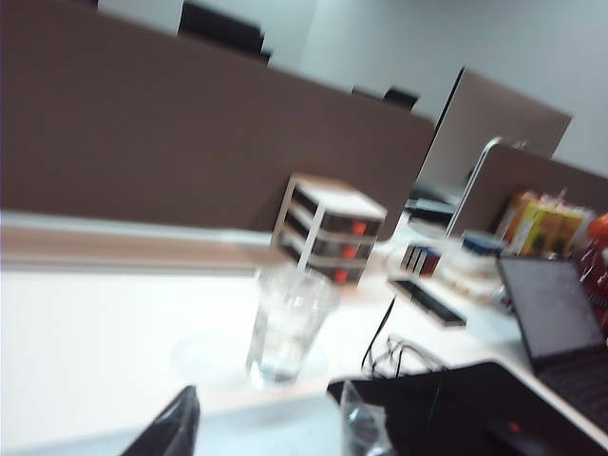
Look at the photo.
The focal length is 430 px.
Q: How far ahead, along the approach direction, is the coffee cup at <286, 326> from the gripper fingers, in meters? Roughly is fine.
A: ~0.29 m
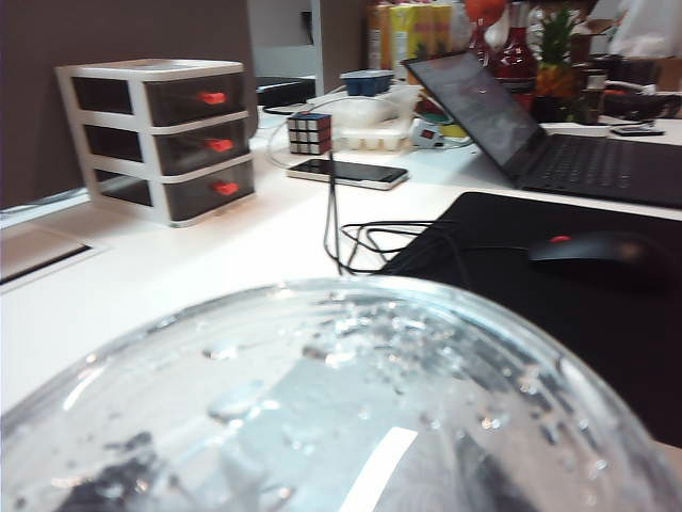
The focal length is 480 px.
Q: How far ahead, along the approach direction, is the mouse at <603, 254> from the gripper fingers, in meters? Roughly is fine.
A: ~0.27 m
